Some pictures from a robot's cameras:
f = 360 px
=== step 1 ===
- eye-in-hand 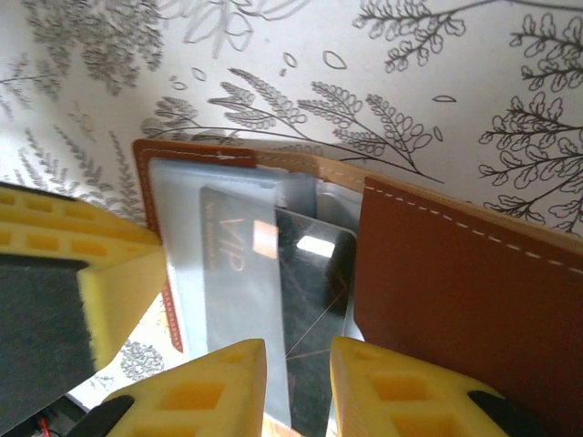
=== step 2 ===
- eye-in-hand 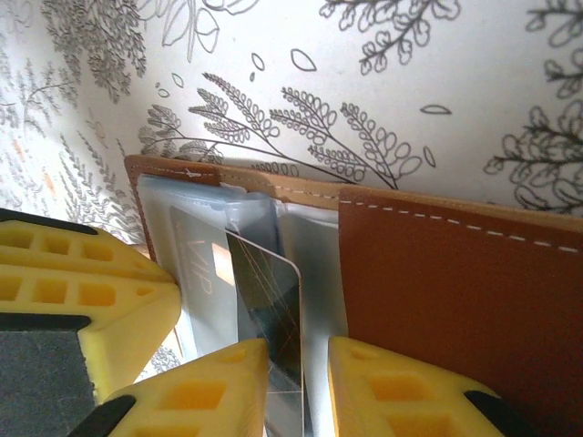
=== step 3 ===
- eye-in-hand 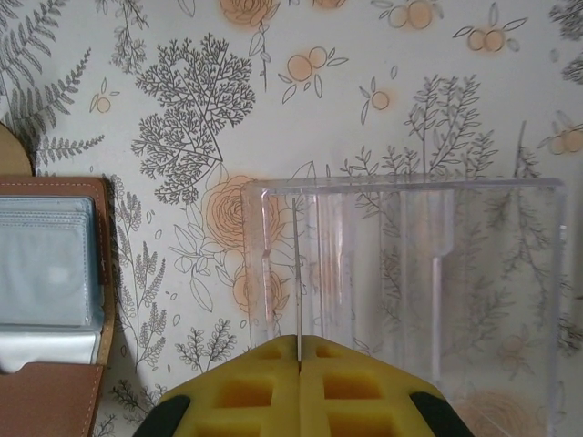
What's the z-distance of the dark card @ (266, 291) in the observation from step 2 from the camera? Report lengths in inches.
3.5
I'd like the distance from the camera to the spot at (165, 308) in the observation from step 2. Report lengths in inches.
4.8
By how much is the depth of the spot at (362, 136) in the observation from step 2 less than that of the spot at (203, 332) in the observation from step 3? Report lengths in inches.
4.9
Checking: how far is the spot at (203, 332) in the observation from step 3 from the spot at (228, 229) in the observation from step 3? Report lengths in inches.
2.3
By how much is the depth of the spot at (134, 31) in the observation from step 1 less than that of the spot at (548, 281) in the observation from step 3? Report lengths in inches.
2.2
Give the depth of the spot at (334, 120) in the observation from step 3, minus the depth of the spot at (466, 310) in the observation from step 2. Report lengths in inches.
4.4
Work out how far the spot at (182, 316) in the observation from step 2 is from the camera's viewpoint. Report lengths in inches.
5.5
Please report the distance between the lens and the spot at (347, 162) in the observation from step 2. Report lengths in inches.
2.9
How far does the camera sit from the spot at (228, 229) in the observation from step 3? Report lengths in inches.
7.3
